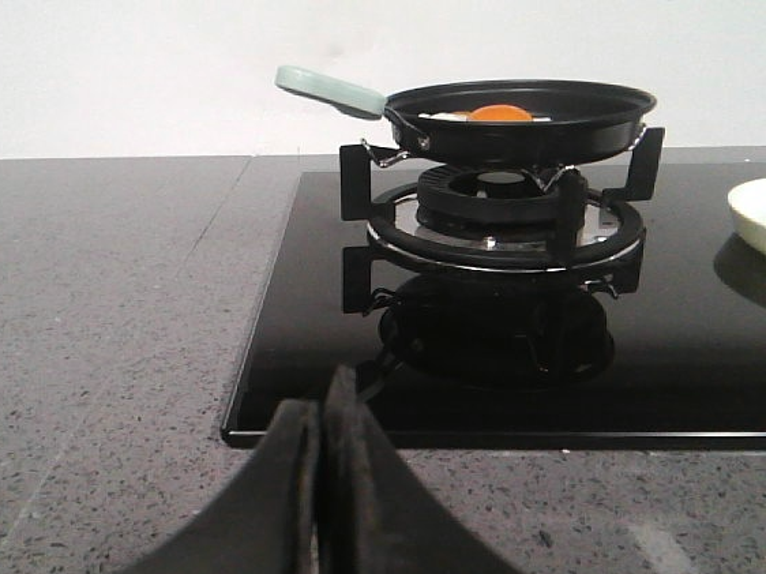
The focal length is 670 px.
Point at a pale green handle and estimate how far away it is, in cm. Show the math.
Location: (327, 92)
Opposite edges: (275, 75), (383, 109)
Span in pixels = sqrt((383 - 275)^2 + (109 - 75)^2) = 113 px
Actual span: about 6.2 cm
Depth = focal length * actual span / span in pixels = 670 * 6.2 / 113 = 36.8 cm
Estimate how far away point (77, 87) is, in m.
0.69
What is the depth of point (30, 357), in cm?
32.2
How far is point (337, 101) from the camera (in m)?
0.35
